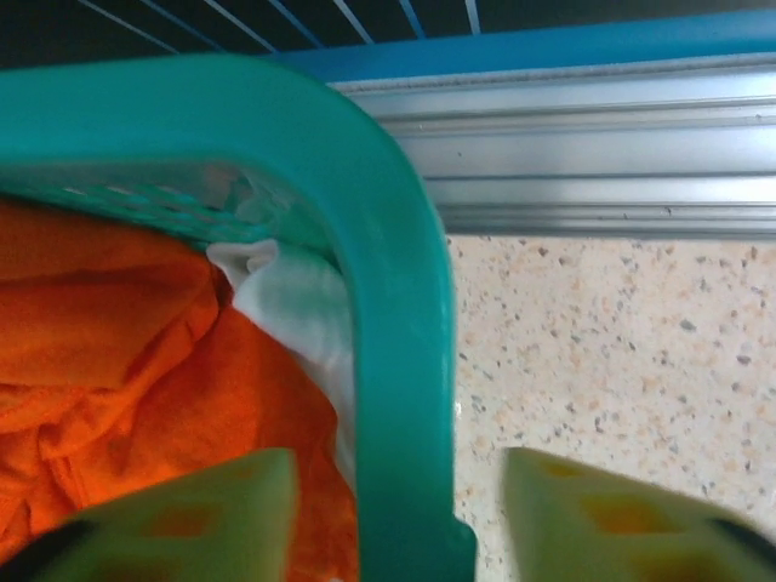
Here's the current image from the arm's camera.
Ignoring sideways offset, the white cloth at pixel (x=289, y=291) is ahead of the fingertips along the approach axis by 4.6cm.
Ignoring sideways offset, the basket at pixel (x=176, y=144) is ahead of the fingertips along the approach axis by 0.7cm.
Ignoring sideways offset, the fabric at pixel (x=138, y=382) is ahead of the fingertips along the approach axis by 4.4cm.
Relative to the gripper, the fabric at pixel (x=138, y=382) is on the left.
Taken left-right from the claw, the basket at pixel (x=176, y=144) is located 3.4cm to the left.
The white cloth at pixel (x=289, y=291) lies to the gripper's left.
